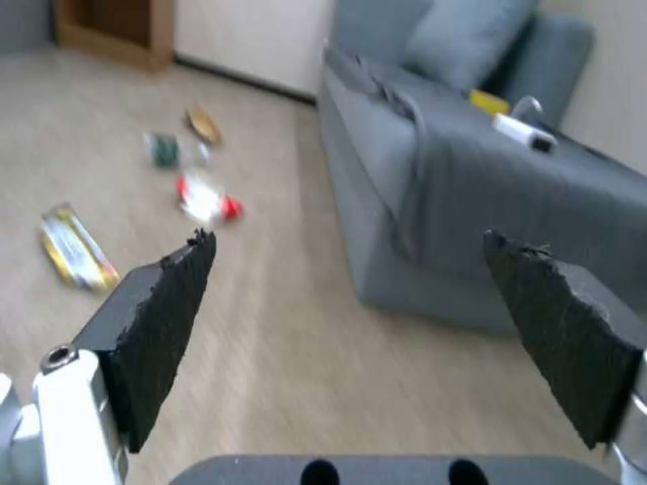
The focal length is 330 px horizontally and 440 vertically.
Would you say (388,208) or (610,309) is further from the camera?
(388,208)

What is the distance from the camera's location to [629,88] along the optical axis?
987 millimetres

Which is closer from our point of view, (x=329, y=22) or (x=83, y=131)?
(x=83, y=131)

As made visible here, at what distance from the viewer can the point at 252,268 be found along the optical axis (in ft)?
2.263

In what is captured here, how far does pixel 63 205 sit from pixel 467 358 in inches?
33.99

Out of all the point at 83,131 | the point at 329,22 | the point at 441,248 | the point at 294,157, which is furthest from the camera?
the point at 329,22

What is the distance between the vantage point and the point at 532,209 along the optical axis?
1.890ft

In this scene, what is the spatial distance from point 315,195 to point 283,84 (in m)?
1.083

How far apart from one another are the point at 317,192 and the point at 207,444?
743 mm

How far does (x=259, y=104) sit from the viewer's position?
5.517ft

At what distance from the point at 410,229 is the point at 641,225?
0.466 metres

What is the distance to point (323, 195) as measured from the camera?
1.066 metres

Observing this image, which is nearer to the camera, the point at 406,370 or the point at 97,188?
the point at 406,370

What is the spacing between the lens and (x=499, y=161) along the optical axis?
0.550m

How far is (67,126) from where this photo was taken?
93.1cm

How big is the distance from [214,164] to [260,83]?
104.3 cm

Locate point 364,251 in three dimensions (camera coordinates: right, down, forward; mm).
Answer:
(84, 13, 682)

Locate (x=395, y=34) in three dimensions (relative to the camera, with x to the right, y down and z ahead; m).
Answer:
(0.380, -0.836, 1.734)

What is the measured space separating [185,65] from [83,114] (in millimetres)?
935

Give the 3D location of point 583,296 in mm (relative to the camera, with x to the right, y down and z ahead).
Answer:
(69, 11, 87)

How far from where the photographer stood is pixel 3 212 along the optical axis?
2.001ft

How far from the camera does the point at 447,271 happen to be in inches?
23.80

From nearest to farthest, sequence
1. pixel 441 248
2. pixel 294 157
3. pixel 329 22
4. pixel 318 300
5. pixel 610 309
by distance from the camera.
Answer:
pixel 610 309, pixel 441 248, pixel 318 300, pixel 294 157, pixel 329 22
